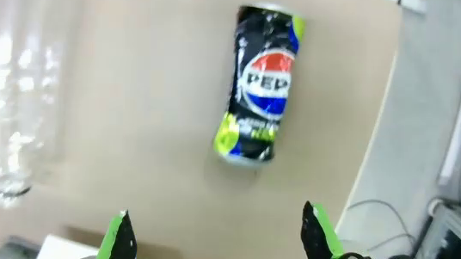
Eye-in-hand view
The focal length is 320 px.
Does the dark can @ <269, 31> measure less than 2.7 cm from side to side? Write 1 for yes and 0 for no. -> 0
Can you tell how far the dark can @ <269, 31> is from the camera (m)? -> 0.204 m from the camera.
